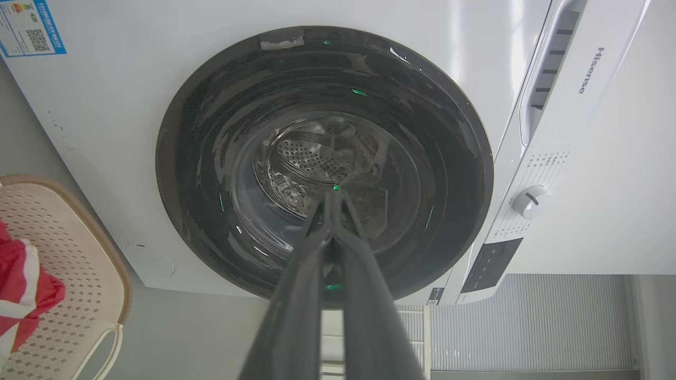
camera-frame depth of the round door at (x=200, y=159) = 39.6 cm
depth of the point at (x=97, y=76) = 34.3 cm
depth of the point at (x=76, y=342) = 38.8 cm
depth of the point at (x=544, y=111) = 34.9 cm
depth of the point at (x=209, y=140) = 38.2 cm
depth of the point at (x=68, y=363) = 36.5 cm
